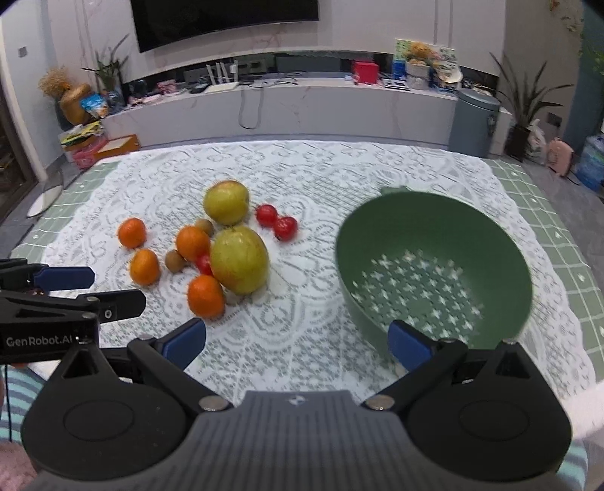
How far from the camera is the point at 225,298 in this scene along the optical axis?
29.1 centimetres

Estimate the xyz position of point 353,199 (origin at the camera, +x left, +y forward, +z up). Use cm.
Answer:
(-8.5, 42.7, 8.5)

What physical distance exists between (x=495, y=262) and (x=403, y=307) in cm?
11.7

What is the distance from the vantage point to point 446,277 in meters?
0.31

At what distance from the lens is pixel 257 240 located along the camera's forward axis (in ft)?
0.95

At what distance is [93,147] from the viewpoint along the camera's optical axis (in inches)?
63.43

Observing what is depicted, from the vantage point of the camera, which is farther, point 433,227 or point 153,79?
point 153,79

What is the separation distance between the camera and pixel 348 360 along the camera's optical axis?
255 mm

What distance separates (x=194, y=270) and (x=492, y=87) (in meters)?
2.08

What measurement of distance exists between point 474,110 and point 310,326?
1.42 metres

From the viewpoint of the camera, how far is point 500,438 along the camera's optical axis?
0.115ft

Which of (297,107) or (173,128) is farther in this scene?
(173,128)

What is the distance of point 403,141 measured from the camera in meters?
1.50

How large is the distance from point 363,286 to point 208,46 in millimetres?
1900

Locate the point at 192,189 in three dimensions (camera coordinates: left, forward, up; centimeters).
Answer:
(19.1, 48.1, 11.8)

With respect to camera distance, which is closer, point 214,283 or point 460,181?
point 214,283

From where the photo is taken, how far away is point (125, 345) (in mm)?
271

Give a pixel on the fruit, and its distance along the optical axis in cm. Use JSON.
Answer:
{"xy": [239, 259], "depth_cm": 27.8}
